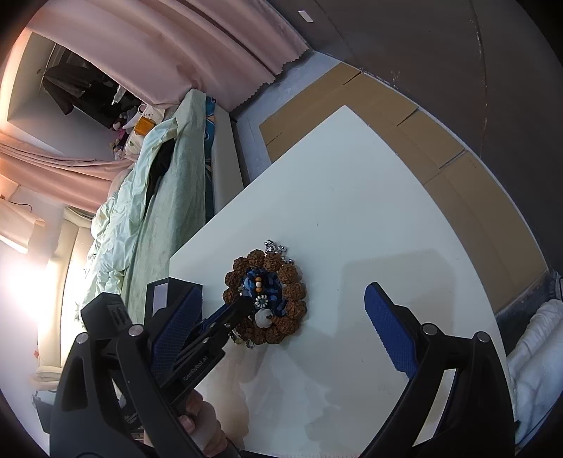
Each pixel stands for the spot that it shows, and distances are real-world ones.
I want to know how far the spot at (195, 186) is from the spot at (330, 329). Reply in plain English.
The distance from the spot at (195, 186) to the spot at (330, 329) is 64.5 centimeters.
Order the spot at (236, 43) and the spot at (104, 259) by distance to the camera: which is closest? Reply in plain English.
Measured from the camera, the closer of the spot at (236, 43) and the spot at (104, 259) is the spot at (104, 259).
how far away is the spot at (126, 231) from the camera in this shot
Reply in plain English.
The range from the camera to the spot at (126, 231) is 72.3 centimeters.
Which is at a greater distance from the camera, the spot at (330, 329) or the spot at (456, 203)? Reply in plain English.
Ranking the spot at (330, 329) and the spot at (456, 203) by depth, the farther comes out as the spot at (456, 203).
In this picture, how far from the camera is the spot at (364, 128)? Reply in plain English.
The scene depth at the spot at (364, 128) is 21.7 centimeters.
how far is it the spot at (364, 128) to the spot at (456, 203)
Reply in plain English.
The vector from the spot at (364, 128) to the spot at (456, 203) has a length of 48.6 centimeters.
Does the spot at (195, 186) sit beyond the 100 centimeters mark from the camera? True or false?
false
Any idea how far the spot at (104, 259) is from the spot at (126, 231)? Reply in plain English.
Measured point to point, the spot at (104, 259) and the spot at (126, 231) are 23.3 centimeters apart.
